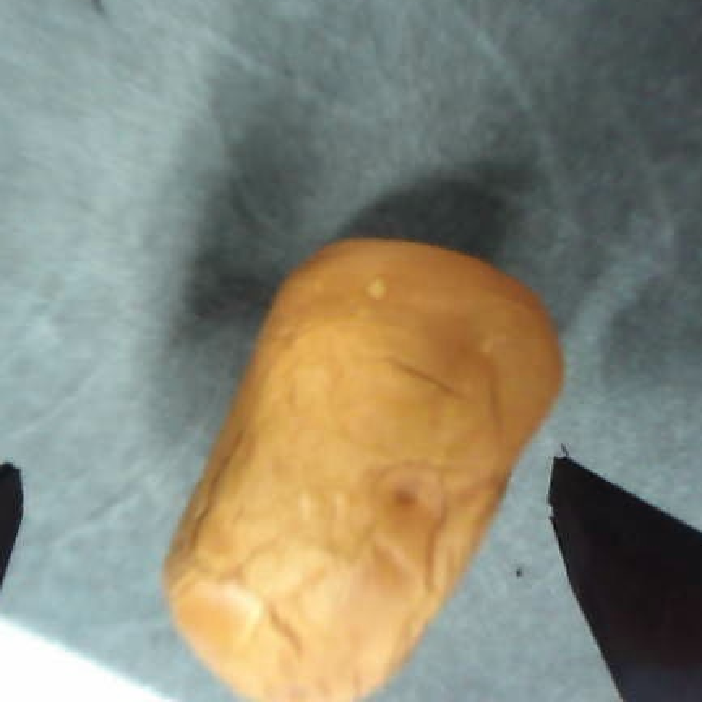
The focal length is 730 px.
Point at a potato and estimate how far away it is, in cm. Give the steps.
Pixel: (368, 474)
Opposite edges: (231, 410), (479, 540)
Size in the image = √((479 - 231)² + (540 - 410)²) = 280 px
Actual size ≈ 4.3 cm
Distance from the camera = focal length · actual size / size in the image = 730 · 4.3 / 280 = 11.2 cm
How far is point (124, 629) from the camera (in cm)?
18.1
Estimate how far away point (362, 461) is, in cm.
10.8
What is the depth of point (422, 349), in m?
0.107
